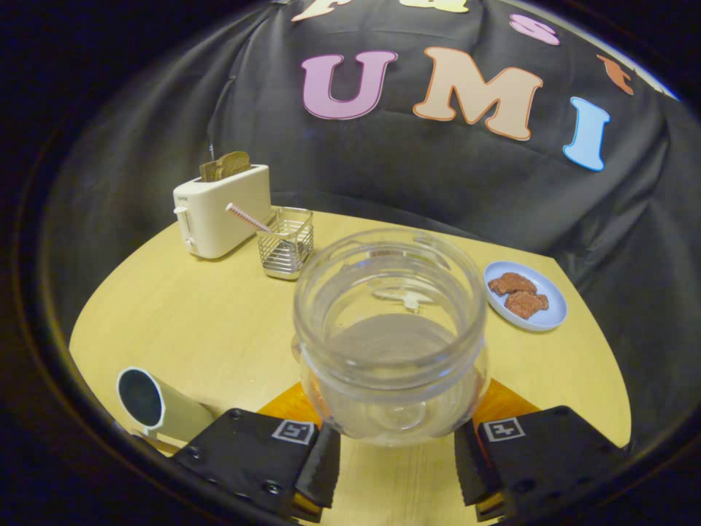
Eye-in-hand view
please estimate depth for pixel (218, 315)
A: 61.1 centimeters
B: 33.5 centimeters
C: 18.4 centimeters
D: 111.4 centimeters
B
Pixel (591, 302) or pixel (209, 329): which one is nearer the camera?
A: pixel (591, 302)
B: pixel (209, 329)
B
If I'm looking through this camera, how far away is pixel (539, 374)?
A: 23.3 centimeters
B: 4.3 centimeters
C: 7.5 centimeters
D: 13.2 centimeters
A
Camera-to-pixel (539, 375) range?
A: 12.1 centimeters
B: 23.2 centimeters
B
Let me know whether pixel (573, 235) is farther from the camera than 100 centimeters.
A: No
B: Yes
A
